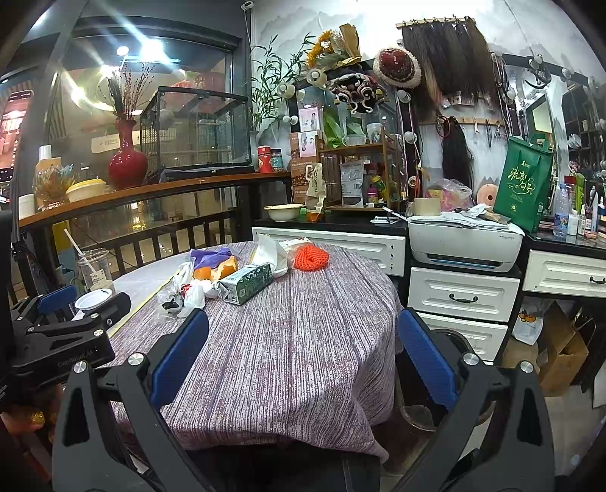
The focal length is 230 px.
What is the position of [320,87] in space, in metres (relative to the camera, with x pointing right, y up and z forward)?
(0.099, 0.944, 1.167)

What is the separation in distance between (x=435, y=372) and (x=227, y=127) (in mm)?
1709

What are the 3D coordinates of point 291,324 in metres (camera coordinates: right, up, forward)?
(-0.020, -0.124, 0.352)

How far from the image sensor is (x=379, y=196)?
3.595ft

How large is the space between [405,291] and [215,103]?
4.829 feet

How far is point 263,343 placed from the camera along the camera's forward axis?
1.006 feet

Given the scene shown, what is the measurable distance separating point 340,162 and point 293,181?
327 mm

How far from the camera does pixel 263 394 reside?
214 millimetres

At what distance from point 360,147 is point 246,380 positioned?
987mm

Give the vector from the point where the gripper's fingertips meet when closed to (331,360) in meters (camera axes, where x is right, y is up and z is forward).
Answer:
(0.033, -0.106, 0.134)

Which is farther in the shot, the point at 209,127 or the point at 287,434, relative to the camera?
the point at 209,127

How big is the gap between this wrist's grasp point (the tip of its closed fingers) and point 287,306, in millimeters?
292

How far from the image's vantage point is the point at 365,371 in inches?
10.11

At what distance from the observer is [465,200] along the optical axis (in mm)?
768

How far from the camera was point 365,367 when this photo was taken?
0.840ft

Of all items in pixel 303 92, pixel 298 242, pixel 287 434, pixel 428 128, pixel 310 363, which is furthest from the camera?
pixel 303 92

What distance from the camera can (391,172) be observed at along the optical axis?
1.037 metres

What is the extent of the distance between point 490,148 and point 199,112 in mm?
1654

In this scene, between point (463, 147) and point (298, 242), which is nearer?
point (298, 242)

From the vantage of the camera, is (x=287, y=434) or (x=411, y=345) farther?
(x=287, y=434)

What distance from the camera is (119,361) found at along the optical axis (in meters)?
0.234

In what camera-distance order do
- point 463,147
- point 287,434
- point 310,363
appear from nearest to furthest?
1. point 287,434
2. point 310,363
3. point 463,147

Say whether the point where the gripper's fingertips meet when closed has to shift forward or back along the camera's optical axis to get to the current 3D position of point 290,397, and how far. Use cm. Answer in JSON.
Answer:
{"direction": "forward", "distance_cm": 7.9}

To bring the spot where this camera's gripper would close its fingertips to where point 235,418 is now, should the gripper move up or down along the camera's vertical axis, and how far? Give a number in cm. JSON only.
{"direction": "down", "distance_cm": 13.6}

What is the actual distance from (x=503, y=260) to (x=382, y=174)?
69.4 centimetres

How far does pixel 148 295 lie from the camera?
0.465 meters

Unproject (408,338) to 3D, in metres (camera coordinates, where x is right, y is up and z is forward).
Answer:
(0.050, -0.044, 0.097)
